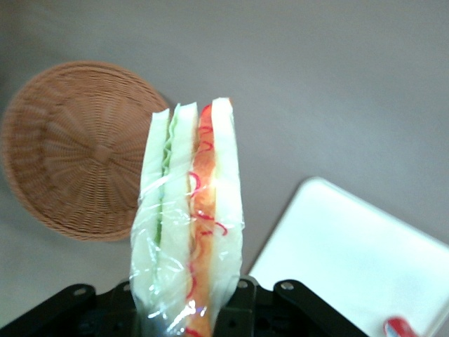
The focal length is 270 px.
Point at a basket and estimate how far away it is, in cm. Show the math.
Pixel: (77, 123)
Opposite edges: (51, 227), (100, 63)
Apparent size = √((100 - 51)² + (227 - 63)²) = 171 px
Actual size ≈ 28.1 cm
Depth = focal length · actual size / apparent size = 270 · 28.1 / 171 = 44.4 cm
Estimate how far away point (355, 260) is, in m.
0.515
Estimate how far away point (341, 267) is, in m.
0.518
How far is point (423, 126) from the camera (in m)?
0.479
